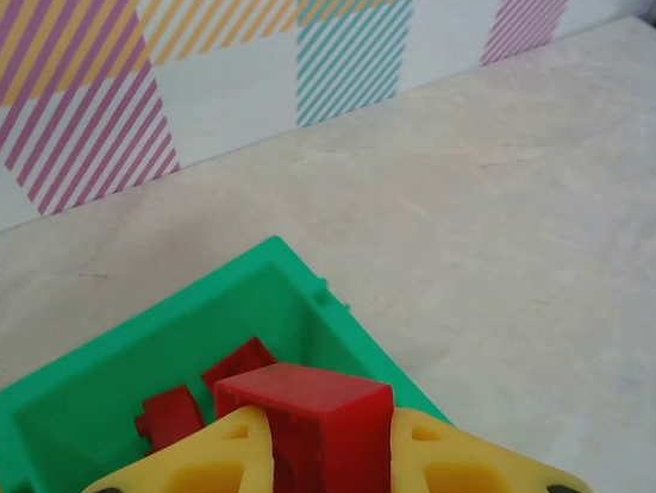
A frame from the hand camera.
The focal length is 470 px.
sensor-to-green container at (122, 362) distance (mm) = 166
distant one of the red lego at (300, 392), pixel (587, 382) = pixel (587, 382)
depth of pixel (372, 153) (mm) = 333
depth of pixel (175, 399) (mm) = 192
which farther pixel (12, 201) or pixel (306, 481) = pixel (12, 201)
